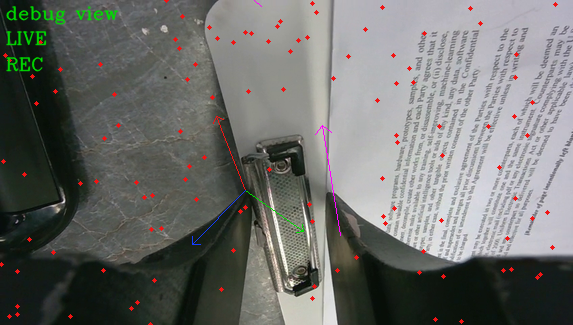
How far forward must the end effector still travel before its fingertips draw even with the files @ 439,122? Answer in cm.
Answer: 2.0 cm
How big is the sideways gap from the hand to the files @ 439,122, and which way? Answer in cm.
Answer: 7.1 cm to the right
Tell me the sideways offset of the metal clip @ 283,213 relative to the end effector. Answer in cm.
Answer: 0.2 cm to the left
